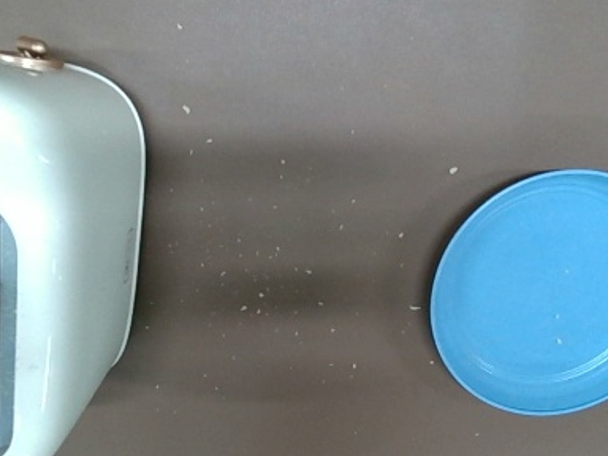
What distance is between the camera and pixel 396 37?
0.425m

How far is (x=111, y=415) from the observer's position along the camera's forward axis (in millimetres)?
497

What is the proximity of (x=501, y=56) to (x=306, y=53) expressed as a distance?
137mm

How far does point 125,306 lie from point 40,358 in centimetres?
13.1

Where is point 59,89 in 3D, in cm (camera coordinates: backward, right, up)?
(-33.5, -13.1, 7.4)

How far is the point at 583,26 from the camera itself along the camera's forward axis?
42.6cm

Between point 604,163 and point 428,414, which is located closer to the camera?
point 604,163

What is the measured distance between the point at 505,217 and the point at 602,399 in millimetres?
169

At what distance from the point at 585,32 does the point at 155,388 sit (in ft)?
1.371

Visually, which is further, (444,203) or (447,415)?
(447,415)

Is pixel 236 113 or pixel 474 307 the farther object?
pixel 474 307

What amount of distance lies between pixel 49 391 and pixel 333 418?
10.00 inches

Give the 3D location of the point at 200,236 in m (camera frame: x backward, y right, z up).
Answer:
(-0.459, -0.077, -0.007)

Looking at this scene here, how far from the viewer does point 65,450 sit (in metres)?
0.505

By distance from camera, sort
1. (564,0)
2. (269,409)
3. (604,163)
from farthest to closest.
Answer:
(269,409) → (604,163) → (564,0)

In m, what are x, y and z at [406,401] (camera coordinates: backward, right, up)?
(-0.501, 0.085, -0.143)

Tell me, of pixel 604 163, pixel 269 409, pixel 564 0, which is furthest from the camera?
pixel 269 409

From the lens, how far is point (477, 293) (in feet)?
1.541

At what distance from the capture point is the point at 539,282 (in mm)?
469

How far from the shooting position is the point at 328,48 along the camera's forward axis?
16.79 inches

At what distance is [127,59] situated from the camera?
0.425 metres

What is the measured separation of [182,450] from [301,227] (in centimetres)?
21.6

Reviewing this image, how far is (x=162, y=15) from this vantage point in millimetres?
418
